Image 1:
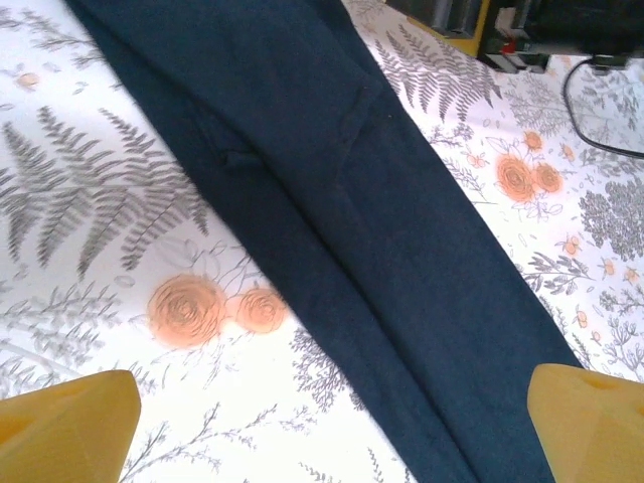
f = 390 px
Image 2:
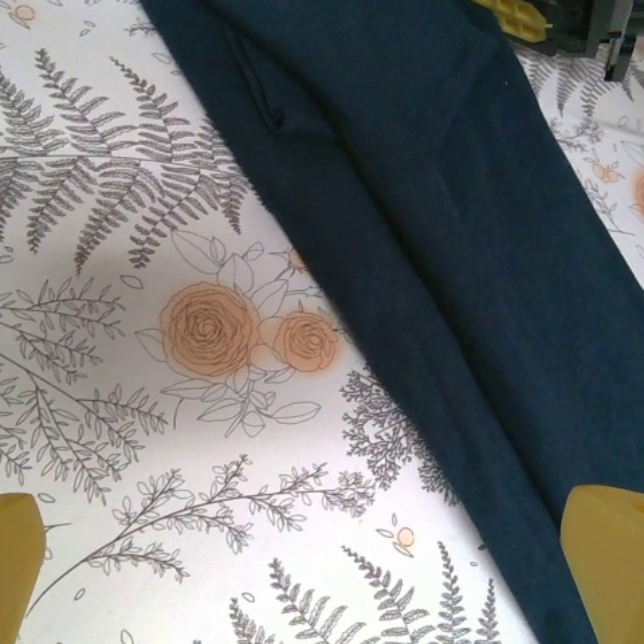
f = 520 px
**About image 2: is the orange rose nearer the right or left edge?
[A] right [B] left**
B

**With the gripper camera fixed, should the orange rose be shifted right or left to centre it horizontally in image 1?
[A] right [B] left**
A

